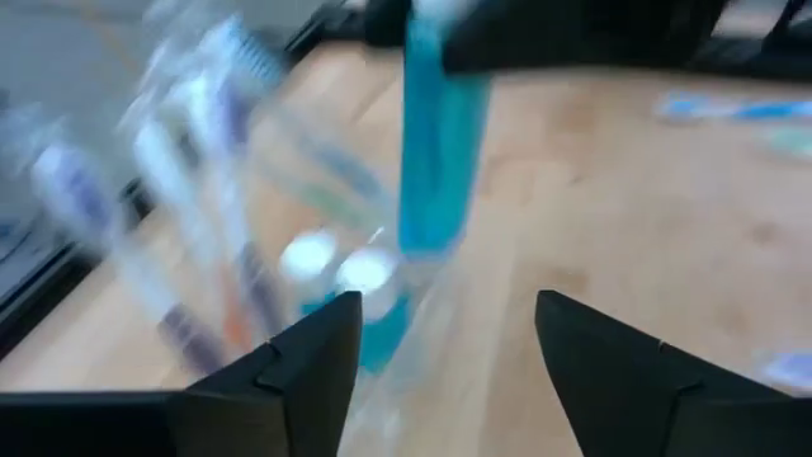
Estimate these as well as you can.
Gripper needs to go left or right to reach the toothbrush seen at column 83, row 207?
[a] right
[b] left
[b]
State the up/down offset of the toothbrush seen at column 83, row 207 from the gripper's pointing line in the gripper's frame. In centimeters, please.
up by 1.9 centimetres
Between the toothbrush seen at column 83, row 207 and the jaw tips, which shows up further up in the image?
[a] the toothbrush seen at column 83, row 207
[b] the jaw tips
[a]
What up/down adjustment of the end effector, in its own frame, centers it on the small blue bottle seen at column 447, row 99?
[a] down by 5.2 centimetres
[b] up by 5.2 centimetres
[b]
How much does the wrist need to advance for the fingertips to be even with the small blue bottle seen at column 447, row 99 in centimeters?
1.0 centimetres
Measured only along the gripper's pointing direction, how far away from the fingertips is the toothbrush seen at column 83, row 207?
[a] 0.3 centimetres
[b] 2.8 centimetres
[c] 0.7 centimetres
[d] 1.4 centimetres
[b]
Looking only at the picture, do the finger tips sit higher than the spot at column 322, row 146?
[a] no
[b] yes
[a]
